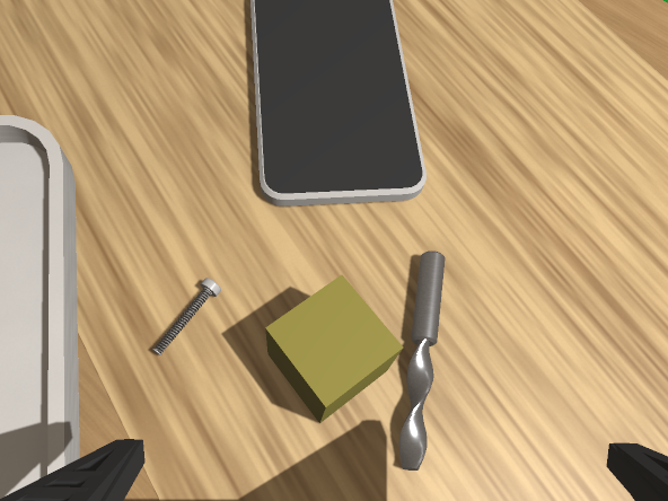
To be in line with the bolt, the fingertips should slide 0.06m left.
The end effector reaches the phone with its fingertips after moving 0.01m left, 0.08m up and 0.15m forward.
Measured from the fingertips, the drill bit is 0.08m away.
The TCP reaches the block after a tool-frame translation of 0.01m left, 0.00m up and 0.06m forward.
Taken left-right from the claw, the surface at (513, 107) is located 0.08m right.
From the end effector fingertips to the surface at (187, 459) it is 0.09m.
To line the gripper up with the surface at (513, 107) in its own frame, it must move 0.08m up.
